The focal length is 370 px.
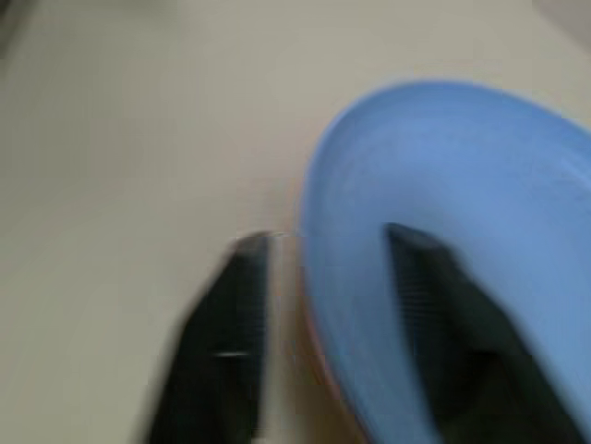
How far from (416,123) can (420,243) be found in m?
0.123

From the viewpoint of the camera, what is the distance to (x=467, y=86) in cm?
19.1

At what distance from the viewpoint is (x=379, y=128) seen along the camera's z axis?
16.2 centimetres

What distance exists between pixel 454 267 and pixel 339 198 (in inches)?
2.70

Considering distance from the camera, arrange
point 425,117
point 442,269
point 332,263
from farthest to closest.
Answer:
point 425,117 → point 332,263 → point 442,269

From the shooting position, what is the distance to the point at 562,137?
195mm

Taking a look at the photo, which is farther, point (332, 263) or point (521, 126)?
point (521, 126)

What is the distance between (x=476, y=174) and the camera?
0.193m

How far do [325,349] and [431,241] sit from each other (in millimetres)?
35

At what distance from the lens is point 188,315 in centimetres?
6.8

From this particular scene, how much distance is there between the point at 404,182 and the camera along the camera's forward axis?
0.165m

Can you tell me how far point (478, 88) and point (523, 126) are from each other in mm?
33

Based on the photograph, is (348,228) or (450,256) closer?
(450,256)

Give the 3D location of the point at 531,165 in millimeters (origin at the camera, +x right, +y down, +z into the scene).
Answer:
(132, -31, 197)

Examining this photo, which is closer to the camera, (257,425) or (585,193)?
(257,425)

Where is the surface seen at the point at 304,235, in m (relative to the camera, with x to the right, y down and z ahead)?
(0.005, 0.005, 0.124)

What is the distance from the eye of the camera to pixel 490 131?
0.196m

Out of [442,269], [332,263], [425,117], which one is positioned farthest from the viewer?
[425,117]

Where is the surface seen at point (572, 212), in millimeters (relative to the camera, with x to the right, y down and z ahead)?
(151, -5, 191)

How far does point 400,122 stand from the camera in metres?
0.175

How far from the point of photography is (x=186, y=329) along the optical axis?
67mm

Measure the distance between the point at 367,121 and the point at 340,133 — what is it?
0.061ft

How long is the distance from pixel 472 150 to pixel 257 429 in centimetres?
17.9
